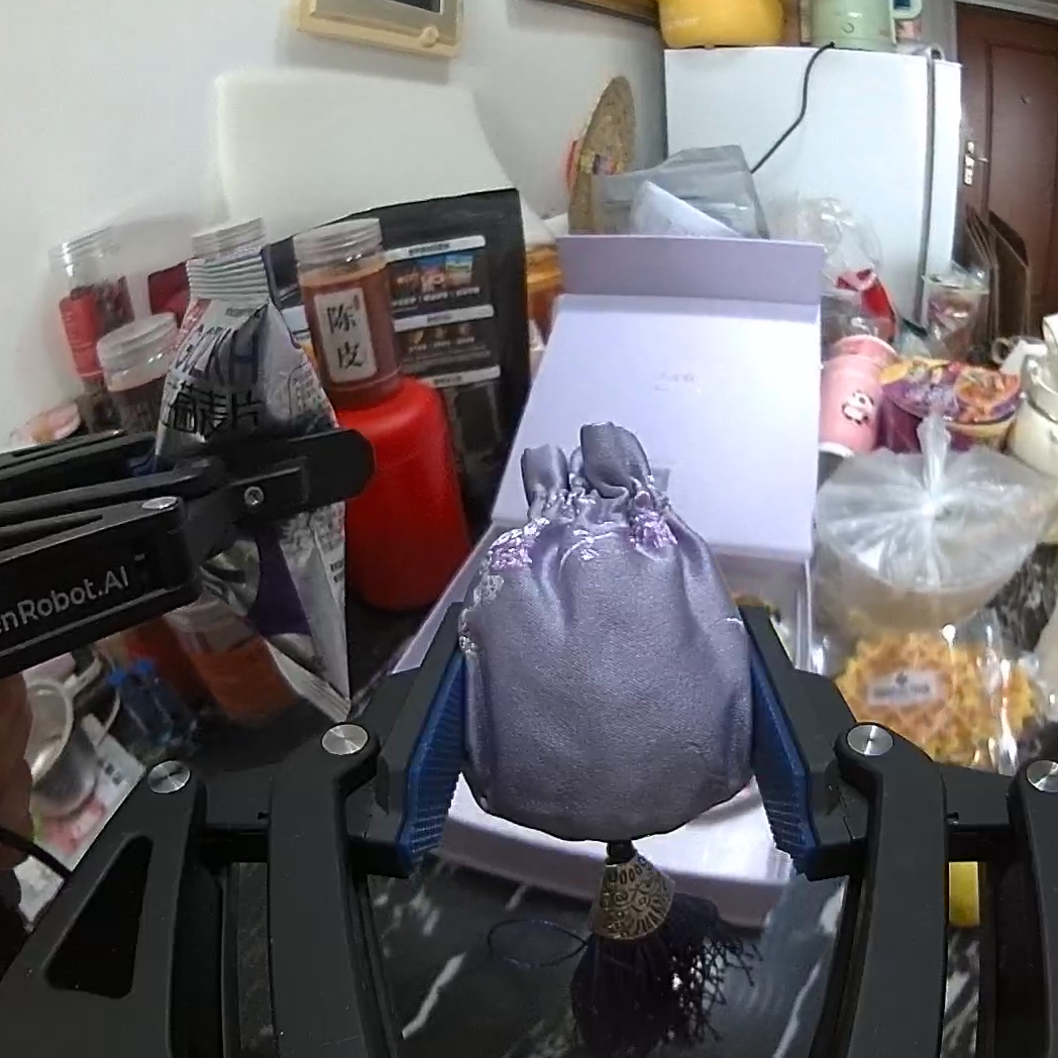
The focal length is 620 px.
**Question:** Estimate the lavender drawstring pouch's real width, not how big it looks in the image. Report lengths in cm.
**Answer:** The real width of the lavender drawstring pouch is roughly 4.7cm.

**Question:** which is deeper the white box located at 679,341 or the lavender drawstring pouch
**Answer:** As for the white box located at 679,341 and the lavender drawstring pouch, the farther away is the white box.

